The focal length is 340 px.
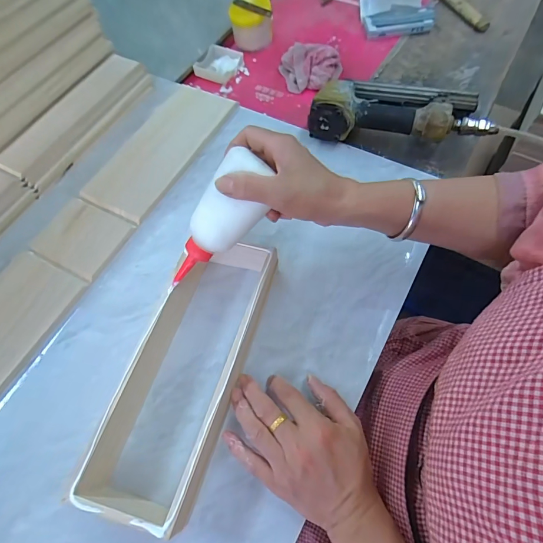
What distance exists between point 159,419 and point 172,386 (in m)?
0.04

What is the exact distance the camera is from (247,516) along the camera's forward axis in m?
0.32

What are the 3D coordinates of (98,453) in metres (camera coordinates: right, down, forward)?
(-0.177, 0.186, 0.344)

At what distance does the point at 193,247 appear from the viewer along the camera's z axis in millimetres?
344

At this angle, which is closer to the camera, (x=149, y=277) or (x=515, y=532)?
(x=515, y=532)

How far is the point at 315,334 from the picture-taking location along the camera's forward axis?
392 millimetres

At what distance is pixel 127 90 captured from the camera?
57.6 centimetres

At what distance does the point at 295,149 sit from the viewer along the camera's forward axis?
0.31 metres

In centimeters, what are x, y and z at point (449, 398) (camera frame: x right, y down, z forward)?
(11.3, 8.1, 21.5)

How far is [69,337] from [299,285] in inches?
11.32

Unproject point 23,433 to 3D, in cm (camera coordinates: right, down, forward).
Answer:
(-26.9, 17.6, 36.4)

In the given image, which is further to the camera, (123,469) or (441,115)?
(441,115)

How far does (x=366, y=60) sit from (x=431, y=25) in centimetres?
14.2

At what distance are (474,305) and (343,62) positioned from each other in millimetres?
642

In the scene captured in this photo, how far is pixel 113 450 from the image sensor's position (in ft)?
1.15

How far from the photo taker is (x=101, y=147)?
545mm

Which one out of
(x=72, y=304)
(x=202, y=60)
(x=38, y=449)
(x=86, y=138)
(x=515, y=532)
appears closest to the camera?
(x=515, y=532)

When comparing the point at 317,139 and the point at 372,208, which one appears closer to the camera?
the point at 372,208

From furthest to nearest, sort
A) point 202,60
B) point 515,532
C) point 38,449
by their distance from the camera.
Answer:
point 202,60 > point 38,449 > point 515,532

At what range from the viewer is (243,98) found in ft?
2.02

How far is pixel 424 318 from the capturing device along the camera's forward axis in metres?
0.49

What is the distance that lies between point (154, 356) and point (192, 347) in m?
0.04

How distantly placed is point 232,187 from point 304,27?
24.75 inches
